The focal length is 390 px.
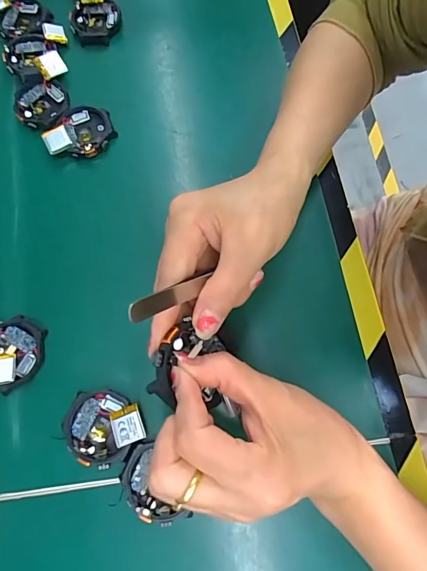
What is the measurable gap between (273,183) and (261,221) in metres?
0.030

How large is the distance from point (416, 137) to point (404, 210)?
0.842 m

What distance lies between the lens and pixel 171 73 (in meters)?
0.363

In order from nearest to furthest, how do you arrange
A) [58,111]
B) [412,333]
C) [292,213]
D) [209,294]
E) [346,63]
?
1. [209,294]
2. [292,213]
3. [346,63]
4. [58,111]
5. [412,333]

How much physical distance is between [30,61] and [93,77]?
2.35 inches

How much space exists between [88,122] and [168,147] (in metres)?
0.078

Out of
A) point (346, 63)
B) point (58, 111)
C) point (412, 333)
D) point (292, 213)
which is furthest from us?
point (412, 333)

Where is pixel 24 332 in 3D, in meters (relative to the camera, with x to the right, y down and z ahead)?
(-0.146, 0.035, 0.293)

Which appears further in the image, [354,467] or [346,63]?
[346,63]

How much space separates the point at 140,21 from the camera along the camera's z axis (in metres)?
0.377

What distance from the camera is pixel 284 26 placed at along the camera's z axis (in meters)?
0.375

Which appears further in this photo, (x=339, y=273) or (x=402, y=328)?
(x=402, y=328)

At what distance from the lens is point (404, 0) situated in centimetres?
26.5

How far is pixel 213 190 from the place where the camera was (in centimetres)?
22.0

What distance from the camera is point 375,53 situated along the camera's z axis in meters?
0.298

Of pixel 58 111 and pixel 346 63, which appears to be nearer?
pixel 346 63

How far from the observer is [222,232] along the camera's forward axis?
209mm

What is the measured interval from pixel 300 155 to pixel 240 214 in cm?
6.4

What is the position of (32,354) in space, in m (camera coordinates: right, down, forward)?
(-0.138, 0.051, 0.289)

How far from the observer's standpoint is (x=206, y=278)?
211 millimetres

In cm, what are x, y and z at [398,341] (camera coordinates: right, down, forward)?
(19.3, 5.8, 42.7)

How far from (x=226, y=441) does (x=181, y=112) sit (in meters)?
0.290

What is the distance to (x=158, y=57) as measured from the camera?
367 millimetres
